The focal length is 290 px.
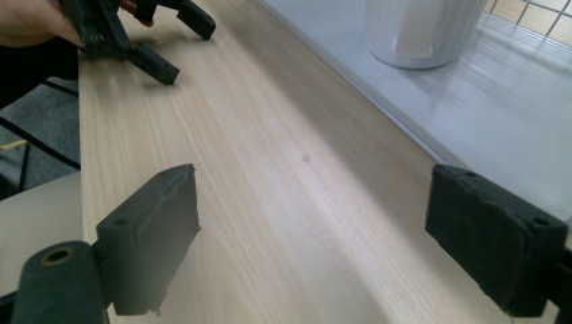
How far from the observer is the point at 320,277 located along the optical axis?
6.01 inches

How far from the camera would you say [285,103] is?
0.803 ft

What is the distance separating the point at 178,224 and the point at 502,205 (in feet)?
0.277

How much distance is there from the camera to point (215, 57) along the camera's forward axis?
303 mm

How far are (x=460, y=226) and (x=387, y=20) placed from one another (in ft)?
0.580

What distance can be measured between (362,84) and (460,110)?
0.072 meters

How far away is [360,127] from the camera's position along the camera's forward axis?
0.713 ft

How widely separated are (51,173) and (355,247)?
4.673ft

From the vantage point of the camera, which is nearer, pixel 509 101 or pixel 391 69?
pixel 509 101

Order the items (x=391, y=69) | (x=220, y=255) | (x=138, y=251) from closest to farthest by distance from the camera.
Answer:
(x=138, y=251)
(x=220, y=255)
(x=391, y=69)

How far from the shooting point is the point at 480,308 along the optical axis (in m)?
0.136

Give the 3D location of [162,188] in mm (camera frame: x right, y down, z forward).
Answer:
(-34, 7, 82)

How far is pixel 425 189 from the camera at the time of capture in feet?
0.585

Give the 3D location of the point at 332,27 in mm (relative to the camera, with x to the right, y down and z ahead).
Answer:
(45, -129, 283)

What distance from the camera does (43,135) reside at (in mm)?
1310

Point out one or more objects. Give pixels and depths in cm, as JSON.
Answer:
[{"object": "mug", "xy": [417, 34], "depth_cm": 20.3}]

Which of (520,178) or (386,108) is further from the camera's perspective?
(386,108)

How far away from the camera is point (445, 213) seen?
88mm
